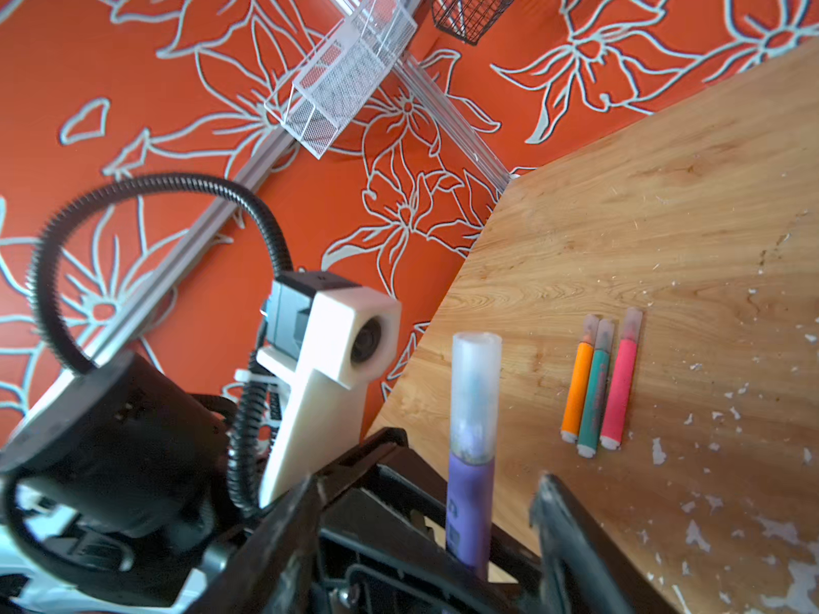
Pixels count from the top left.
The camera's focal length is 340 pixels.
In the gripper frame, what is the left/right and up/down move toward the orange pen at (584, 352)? 16.8 cm to the right / 12.5 cm down.
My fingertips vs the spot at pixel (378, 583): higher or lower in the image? Higher.
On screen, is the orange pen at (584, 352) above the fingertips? Yes.
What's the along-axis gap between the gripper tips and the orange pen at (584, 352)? 23.5 cm.
